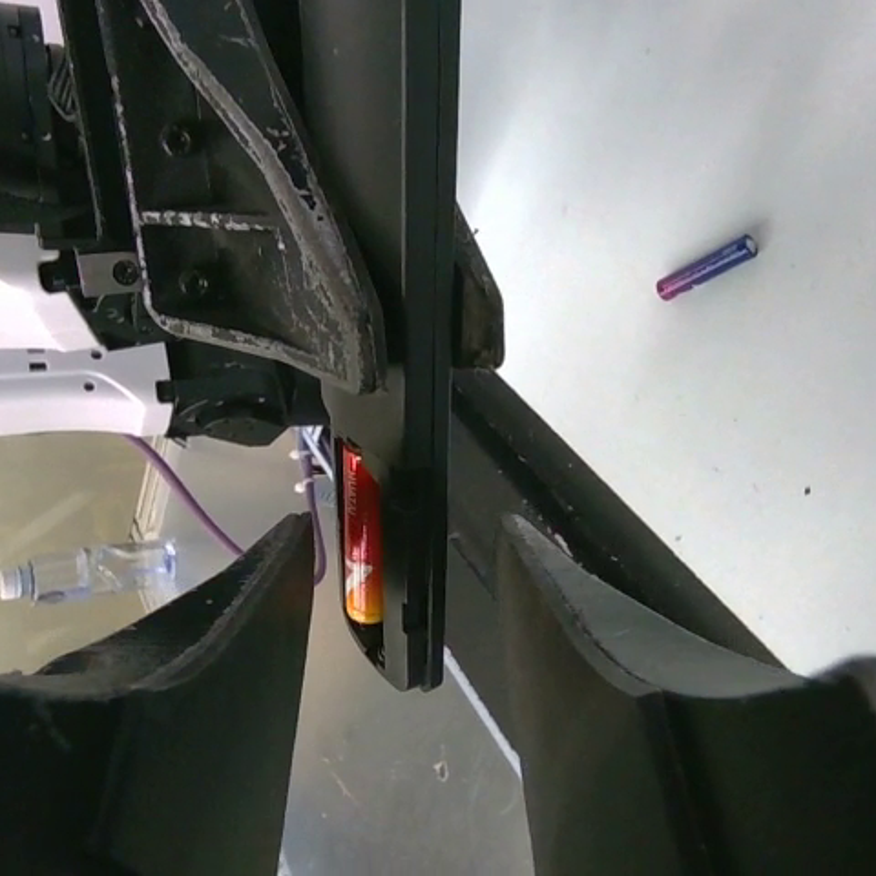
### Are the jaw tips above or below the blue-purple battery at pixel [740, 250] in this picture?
below

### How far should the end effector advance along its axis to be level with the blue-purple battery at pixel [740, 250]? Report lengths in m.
0.160 m

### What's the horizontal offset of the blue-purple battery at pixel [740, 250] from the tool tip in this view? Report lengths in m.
0.135 m to the right

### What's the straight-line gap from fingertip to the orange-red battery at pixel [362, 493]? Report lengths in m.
0.016 m

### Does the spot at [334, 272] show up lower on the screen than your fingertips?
no

